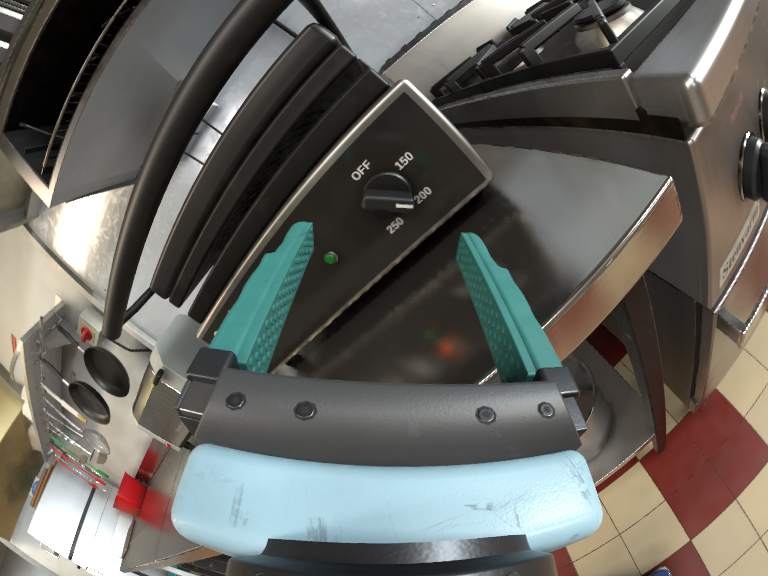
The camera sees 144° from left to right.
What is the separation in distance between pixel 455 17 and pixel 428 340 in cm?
70.3

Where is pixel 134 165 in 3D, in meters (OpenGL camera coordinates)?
(-0.652, 0.320, -0.566)

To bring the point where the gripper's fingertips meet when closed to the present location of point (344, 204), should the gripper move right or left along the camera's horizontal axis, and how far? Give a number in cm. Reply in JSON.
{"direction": "left", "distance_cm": 3.5}

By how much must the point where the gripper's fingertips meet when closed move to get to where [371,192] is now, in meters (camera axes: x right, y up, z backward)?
(-0.011, 0.047, -0.060)

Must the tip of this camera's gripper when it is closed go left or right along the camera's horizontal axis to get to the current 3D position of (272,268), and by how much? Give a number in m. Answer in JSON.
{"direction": "left", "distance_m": 0.046}

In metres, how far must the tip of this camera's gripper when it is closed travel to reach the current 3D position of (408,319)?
0.103

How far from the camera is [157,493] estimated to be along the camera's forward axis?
31.01 inches

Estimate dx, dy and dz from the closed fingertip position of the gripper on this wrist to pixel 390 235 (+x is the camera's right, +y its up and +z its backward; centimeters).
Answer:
(0.4, 2.0, -10.3)

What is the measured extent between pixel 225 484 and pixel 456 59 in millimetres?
750

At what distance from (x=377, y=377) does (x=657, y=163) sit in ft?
0.948

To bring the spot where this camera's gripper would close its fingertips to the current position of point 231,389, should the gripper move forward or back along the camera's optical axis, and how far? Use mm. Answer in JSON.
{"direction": "back", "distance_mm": 109}

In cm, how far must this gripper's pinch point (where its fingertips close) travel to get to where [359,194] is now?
9.9

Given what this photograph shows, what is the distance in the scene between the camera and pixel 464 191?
9.67 inches

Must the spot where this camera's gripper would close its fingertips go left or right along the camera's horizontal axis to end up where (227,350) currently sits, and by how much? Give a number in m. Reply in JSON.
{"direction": "left", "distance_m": 0.045}

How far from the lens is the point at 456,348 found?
0.620ft

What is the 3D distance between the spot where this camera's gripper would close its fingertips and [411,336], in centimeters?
9.6

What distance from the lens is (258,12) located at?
0.107m

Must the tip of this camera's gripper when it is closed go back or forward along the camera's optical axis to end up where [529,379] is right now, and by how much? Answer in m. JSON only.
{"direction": "back", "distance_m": 0.084}

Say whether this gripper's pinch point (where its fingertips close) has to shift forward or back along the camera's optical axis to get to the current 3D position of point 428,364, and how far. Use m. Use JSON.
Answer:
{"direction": "forward", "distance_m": 0.034}

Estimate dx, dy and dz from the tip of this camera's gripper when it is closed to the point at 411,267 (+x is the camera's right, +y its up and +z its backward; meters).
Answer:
(0.026, -0.006, -0.140)
